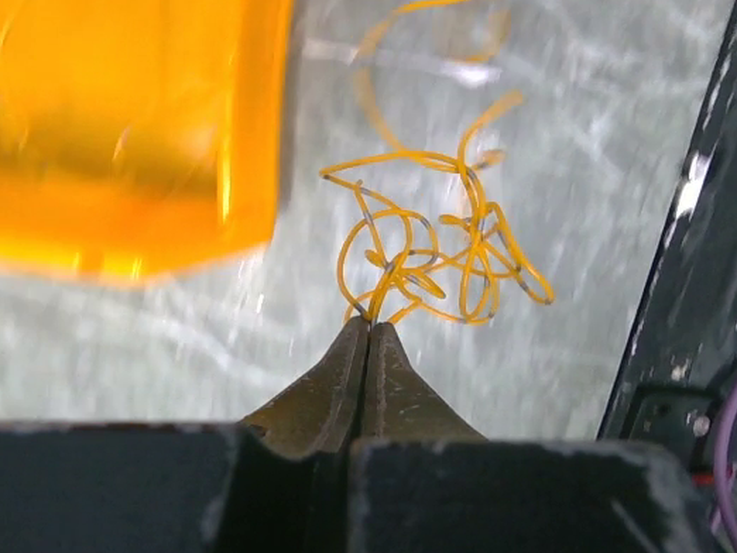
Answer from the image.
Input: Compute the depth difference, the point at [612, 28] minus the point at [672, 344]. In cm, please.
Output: -6.2 cm
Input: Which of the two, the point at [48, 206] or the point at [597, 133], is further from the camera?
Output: the point at [597, 133]
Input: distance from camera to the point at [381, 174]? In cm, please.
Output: 26.3 cm
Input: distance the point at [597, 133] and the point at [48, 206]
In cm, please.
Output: 24.0 cm
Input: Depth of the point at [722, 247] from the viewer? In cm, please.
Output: 28.3 cm
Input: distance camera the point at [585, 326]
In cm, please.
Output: 30.0 cm
